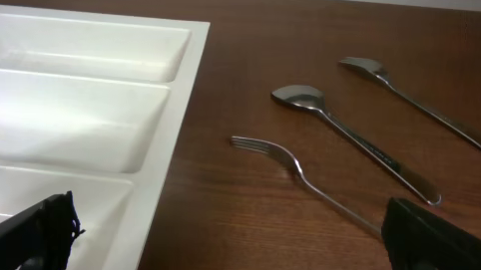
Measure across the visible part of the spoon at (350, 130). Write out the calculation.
True size ~ 17.5 cm
Edges: (284, 86), (436, 189)
Size in pixels = sqrt((436 - 284)**2 + (189 - 86)**2) = 184 px
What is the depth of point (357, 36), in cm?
48.3
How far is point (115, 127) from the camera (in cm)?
32.0
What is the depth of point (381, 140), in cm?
32.1
